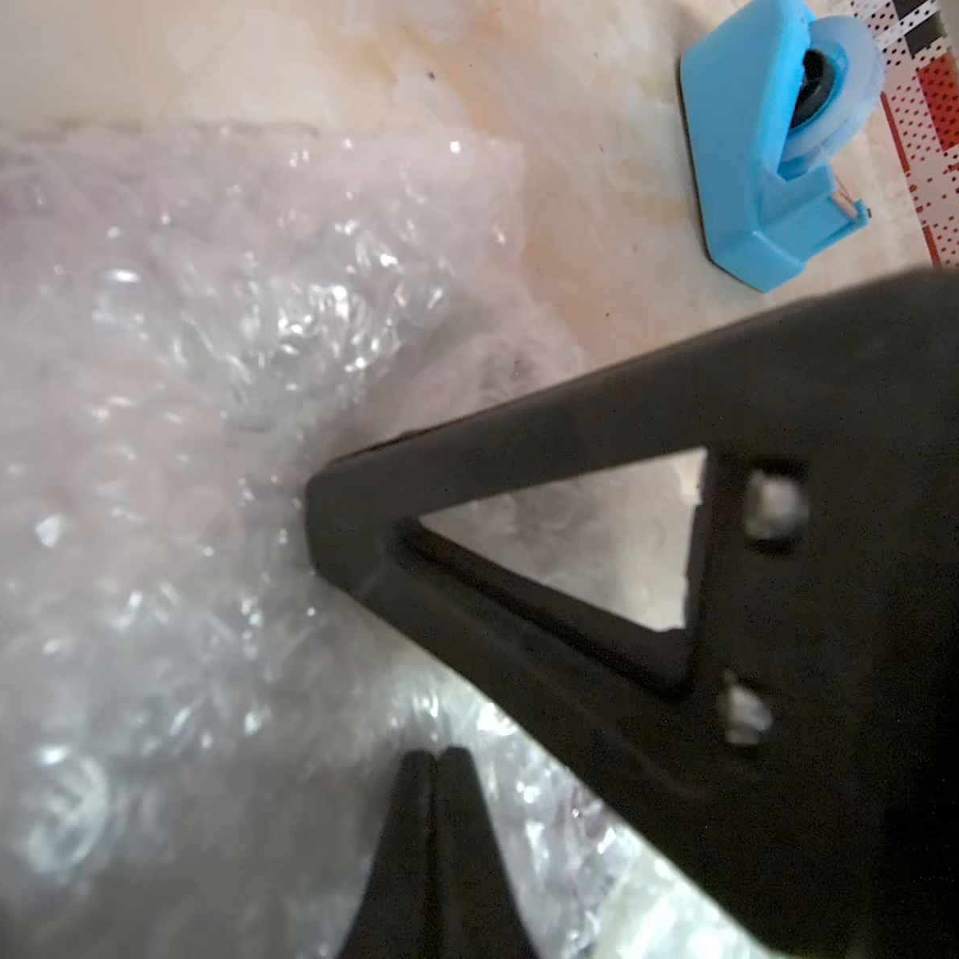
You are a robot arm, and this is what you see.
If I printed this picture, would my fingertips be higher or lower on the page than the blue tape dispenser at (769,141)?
lower
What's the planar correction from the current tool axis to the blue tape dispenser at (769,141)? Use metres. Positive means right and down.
[+0.132, -0.102]
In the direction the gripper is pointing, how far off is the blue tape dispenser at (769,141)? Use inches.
6.9
